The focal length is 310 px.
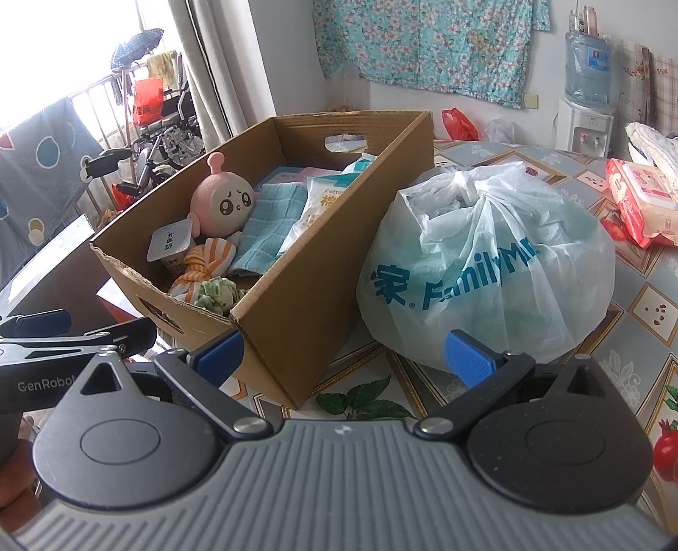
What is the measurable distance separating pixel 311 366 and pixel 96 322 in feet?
3.472

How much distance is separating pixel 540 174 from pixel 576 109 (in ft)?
3.994

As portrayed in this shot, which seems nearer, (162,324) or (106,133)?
(162,324)

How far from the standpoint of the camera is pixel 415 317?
0.222 meters

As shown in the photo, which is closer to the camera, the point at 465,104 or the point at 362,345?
the point at 362,345

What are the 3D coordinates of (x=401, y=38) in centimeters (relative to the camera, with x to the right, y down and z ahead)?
(32.8, -123.9, 146.7)

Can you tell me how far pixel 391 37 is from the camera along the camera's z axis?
1485mm

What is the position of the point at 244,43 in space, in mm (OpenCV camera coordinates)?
(-490, -1067, 1268)

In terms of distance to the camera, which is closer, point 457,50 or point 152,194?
point 152,194

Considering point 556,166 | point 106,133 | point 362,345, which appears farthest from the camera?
point 106,133

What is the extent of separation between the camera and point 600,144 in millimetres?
1170

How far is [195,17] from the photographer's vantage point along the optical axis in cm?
113.4

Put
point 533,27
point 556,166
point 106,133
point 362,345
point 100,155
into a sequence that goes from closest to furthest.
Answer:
1. point 362,345
2. point 556,166
3. point 533,27
4. point 100,155
5. point 106,133

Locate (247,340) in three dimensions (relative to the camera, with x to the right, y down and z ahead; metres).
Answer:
(-0.057, 0.049, 0.180)

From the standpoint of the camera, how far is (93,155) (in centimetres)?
167.6

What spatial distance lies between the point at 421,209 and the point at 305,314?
12.3 cm

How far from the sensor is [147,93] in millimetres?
1567

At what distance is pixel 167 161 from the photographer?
1700 millimetres

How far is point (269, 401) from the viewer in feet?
0.835

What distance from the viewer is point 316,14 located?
152.2 centimetres

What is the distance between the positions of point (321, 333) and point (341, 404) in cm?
6.2

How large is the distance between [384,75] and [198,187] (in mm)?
1648

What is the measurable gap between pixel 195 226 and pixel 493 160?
504 mm
